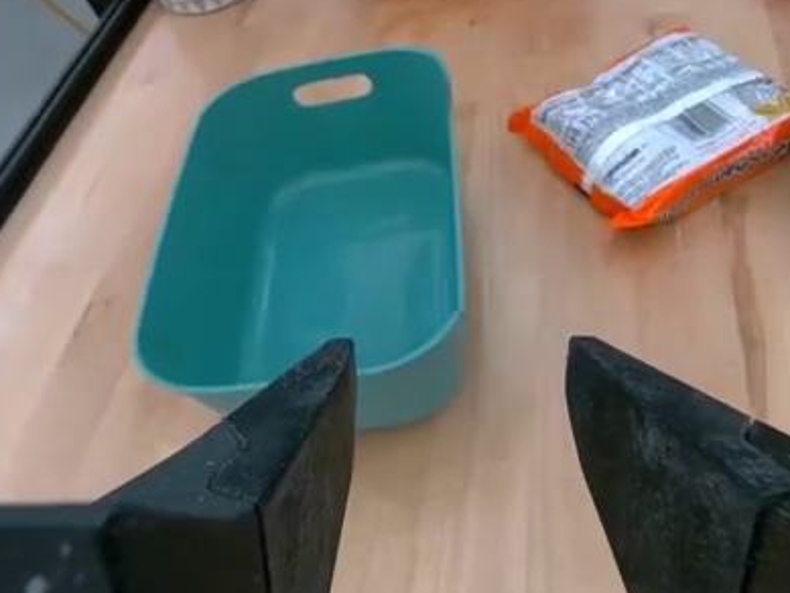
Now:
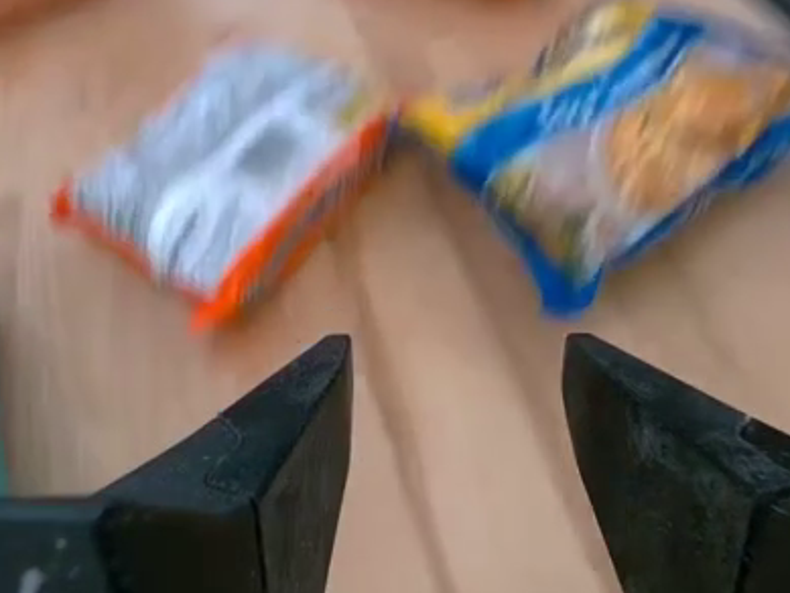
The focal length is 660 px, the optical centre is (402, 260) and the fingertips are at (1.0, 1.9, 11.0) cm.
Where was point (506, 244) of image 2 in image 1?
out of view
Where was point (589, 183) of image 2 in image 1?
out of view
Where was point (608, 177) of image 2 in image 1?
out of view
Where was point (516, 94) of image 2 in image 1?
out of view
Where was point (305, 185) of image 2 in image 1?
[726, 152]
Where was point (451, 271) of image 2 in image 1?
out of view
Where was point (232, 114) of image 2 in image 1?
[674, 84]
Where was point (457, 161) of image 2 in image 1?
out of view
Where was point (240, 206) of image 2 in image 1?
[675, 153]
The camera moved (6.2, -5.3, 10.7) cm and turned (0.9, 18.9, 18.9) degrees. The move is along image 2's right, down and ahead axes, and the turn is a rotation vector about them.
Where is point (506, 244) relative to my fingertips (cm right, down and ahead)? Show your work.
Same point in image 1: out of view, so can't triangulate
Depth by eye: about 26.2 cm
Right of the camera = (x - centre x) * depth / focal length = (506 - 402) * 26.2 / 660 = 4.1 cm
Down from the camera = (y - centre y) * depth / focal length = (244 - 260) * 26.2 / 660 = -0.6 cm
From the fingertips = (right, down, depth) - fingertips = (4.1, -0.6, 26.2) - (1.0, 1.9, 11.0) = (3.1, -2.5, 15.2) cm
Between the fingers? no
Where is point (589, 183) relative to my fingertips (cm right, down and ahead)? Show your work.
Same point in image 1: out of view, so can't triangulate
Depth by eye: about 22.1 cm
Right of the camera = (x - centre x) * depth / focal length = (589 - 402) * 22.1 / 660 = 6.3 cm
Down from the camera = (y - centre y) * depth / focal length = (183 - 260) * 22.1 / 660 = -2.6 cm
From the fingertips = (right, down, depth) - fingertips = (6.3, -2.6, 22.1) - (1.0, 1.9, 11.0) = (5.3, -4.5, 11.1) cm
Between the fingers? no
